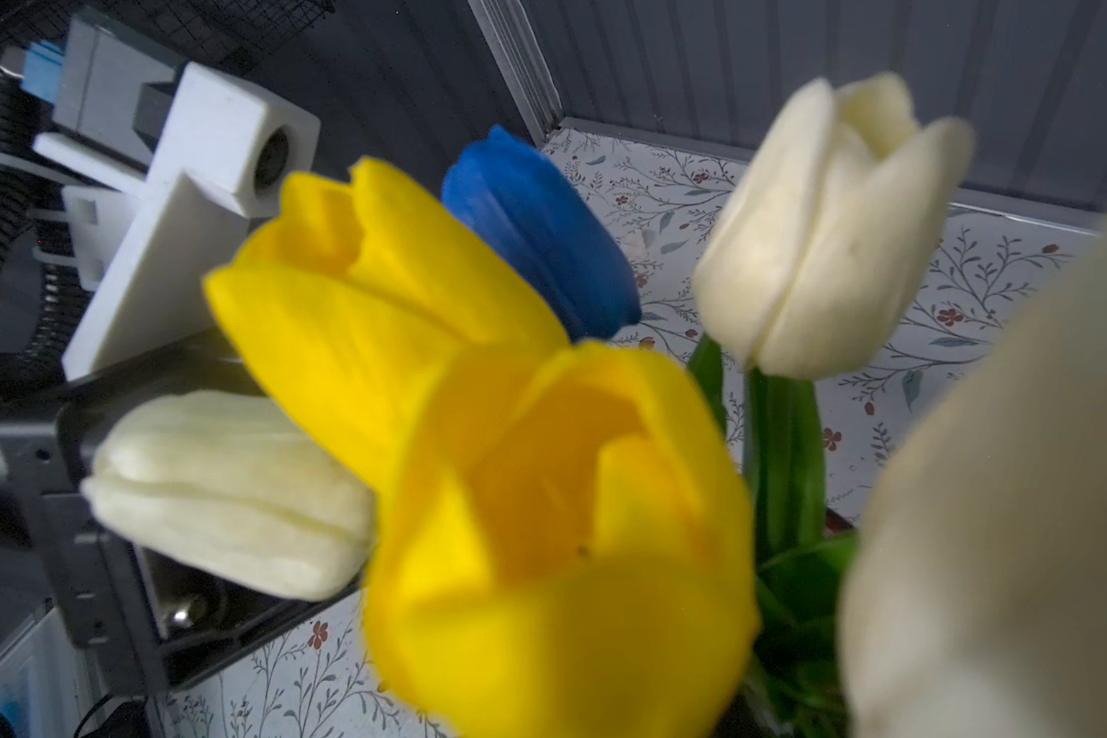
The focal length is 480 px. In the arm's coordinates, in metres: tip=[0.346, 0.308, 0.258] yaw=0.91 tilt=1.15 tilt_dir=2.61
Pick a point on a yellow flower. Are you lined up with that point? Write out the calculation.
Yellow flower: at (563, 611)
Spot straight below the gripper: (748, 722)
Gap right in the picture: about 0.006 m (measured parallel to the ground, though from here the point appears left of the landing spot)
Gap up in the picture: about -0.006 m (measured parallel to the ground, though from here the point appears above the landing spot)
Picture right, in the arm's axes = (cos(yaw), sin(yaw)) = (cos(0.91), sin(0.91)) = (0.614, 0.790)
Picture up, in the arm's axes = (-sin(yaw), cos(yaw)) = (-0.790, 0.614)
Move = gap right * picture right + gap up * picture up = 0.006 * (0.614, 0.790) + (-0.006) * (-0.790, 0.614) = (0.008, 0.001) m
Target = tip + move = (0.346, 0.308) + (0.008, 0.001) = (0.354, 0.309) m
Length of the move = sqrt(0.008^2 + 0.001^2) = 0.008 m
Lined up (within 0.02 m)? 0.008 < 0.02, so yes
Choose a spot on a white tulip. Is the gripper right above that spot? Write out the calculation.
White tulip: at (831, 219)
Spot straight below the gripper: (748, 722)
Gap right in the picture: about 0.046 m
Gap up in the picture: about 0.041 m
Picture right, in the arm's axes = (cos(yaw), sin(yaw)) = (cos(0.91), sin(0.91)) = (0.614, 0.790)
Picture up, in the arm's axes = (-sin(yaw), cos(yaw)) = (-0.790, 0.614)
Move = gap right * picture right + gap up * picture up = 0.046 * (0.614, 0.790) + 0.041 * (-0.790, 0.614) = (-0.004, 0.062) m
Target = tip + move = (0.346, 0.308) + (-0.004, 0.062) = (0.342, 0.370) m
Length of the move = sqrt((-0.004)^2 + 0.062^2) = 0.062 m
Lined up (within 0.02 m)? 0.062 >= 0.02, so no
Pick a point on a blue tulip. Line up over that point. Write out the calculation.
Blue tulip: at (506, 189)
Spot straight below the gripper: (748, 722)
Gap right in the picture: about -0.003 m
Gap up in the picture: about 0.053 m
Picture right, in the arm's axes = (cos(yaw), sin(yaw)) = (cos(0.91), sin(0.91)) = (0.614, 0.790)
Picture up, in the arm's axes = (-sin(yaw), cos(yaw)) = (-0.790, 0.614)
Move = gap right * picture right + gap up * picture up = -0.003 * (0.614, 0.790) + 0.053 * (-0.790, 0.614) = (-0.044, 0.030) m
Target = tip + move = (0.346, 0.308) + (-0.044, 0.030) = (0.302, 0.338) m
Length of the move = sqrt((-0.044)^2 + 0.030^2) = 0.053 m
Already lined up (within 0.02 m)? 0.053 >= 0.02, so no
